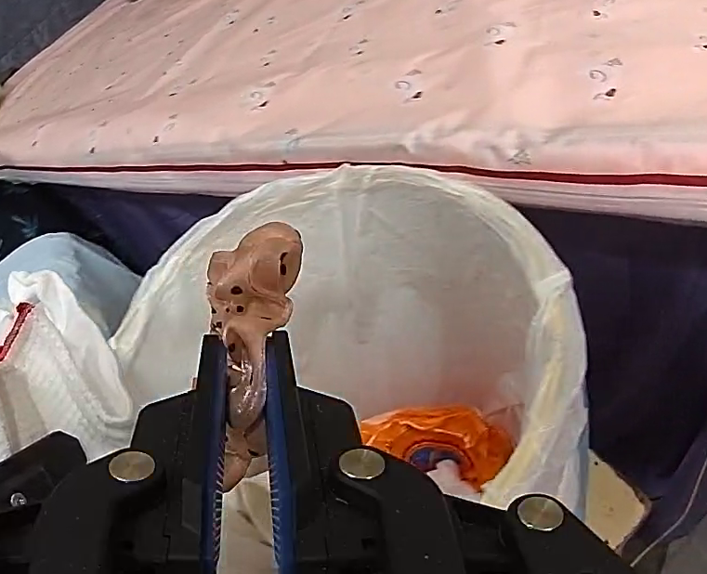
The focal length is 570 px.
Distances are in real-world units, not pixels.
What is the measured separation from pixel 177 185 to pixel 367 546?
40.1cm

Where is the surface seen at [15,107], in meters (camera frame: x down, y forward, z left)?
(-0.296, 0.814, 0.564)

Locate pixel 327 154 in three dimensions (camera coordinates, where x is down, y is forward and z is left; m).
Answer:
(-0.079, 0.339, 0.015)

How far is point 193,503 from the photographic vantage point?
0.251ft

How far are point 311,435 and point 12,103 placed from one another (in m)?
1.016

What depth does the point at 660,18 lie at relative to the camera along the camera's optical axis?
0.965 feet

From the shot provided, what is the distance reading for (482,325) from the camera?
0.366 meters

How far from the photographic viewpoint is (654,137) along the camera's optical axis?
0.776ft

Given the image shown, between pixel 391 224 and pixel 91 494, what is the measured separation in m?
0.292

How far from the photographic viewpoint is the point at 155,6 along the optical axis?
0.868 metres

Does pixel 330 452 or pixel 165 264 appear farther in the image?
pixel 165 264

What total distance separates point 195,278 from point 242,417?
240 mm

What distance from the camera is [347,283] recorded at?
392mm

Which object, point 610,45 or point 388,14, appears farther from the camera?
point 388,14

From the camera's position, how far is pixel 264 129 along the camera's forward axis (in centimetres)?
37.5

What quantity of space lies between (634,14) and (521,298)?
200 mm

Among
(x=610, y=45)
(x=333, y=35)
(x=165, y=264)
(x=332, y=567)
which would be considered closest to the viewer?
(x=332, y=567)

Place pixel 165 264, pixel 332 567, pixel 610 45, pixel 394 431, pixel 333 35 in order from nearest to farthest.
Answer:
pixel 332 567 < pixel 610 45 < pixel 165 264 < pixel 394 431 < pixel 333 35

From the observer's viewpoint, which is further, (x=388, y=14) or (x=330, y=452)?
(x=388, y=14)

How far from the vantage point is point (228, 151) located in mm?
384

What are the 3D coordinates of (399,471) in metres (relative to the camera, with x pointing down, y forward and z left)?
(0.027, 0.082, -0.007)

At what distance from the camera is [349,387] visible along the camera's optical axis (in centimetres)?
44.3

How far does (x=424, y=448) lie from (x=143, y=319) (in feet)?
0.727
